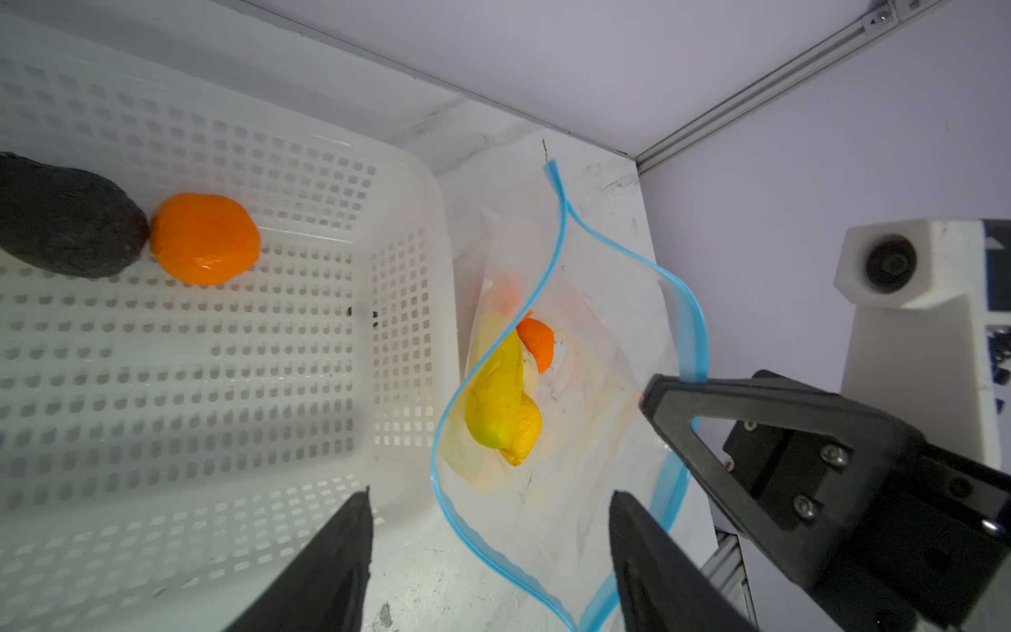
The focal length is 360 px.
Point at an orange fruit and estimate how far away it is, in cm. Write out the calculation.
Position in the image: (205, 235)
Opposite edges: (201, 285), (209, 195)
Size in pixels = sqrt((209 - 201)^2 + (285 - 195)^2) = 90 px
Physical size: about 5.9 cm
Distance from the camera = focal length * physical size / size in pixels = 360 * 5.9 / 90 = 23.6 cm
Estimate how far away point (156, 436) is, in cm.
24.0
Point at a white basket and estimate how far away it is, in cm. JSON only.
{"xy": [201, 413], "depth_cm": 25.7}
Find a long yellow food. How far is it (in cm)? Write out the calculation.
Position in the image: (496, 389)
Opposite edges: (471, 385), (521, 392)
Size in pixels = sqrt((521 - 471)^2 + (392 - 385)^2) = 50 px
Physical size: about 4.3 cm
Distance from the camera = focal length * physical size / size in pixels = 360 * 4.3 / 50 = 31.0 cm
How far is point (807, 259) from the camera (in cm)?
57.6
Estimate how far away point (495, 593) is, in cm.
36.7
